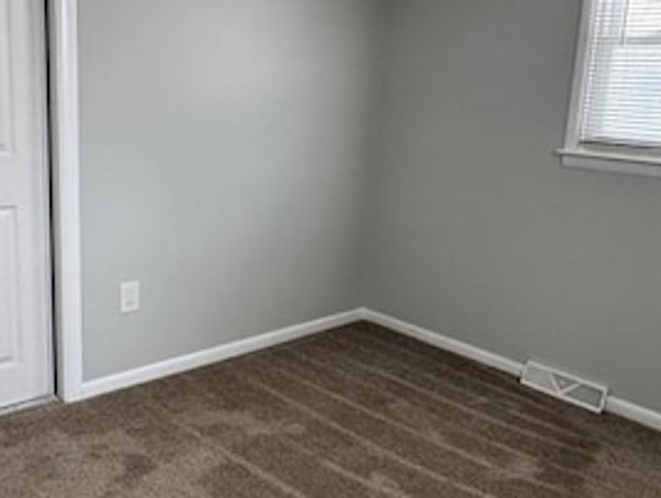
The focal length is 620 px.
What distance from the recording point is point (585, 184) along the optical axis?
8.78 ft

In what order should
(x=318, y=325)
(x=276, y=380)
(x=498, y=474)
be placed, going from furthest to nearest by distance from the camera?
(x=318, y=325)
(x=276, y=380)
(x=498, y=474)

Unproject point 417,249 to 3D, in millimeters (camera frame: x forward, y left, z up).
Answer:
(3406, -496, 7)

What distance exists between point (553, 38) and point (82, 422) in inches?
99.9

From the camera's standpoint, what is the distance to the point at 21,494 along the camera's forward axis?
2.00 metres

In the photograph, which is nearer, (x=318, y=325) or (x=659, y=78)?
(x=659, y=78)

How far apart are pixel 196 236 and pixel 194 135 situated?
18.3 inches

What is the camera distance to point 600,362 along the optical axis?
8.95 ft

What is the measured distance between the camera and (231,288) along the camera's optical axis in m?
3.08

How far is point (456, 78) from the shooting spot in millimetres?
3093

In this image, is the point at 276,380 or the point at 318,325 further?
the point at 318,325

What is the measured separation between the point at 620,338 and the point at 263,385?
5.21 feet

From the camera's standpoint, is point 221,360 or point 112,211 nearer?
point 112,211

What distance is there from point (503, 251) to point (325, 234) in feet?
3.25

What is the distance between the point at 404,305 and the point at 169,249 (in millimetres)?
1400

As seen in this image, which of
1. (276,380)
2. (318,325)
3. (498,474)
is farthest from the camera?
(318,325)

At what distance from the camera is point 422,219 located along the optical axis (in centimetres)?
336

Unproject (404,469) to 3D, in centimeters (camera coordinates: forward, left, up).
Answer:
(222, -28, -78)

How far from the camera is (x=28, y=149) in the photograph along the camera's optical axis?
233 cm

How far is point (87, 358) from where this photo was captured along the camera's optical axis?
2.60 metres

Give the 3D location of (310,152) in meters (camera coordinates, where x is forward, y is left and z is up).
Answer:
(3.24, 0.09, 0.51)

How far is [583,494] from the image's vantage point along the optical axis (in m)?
2.12

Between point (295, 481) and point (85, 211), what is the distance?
131cm
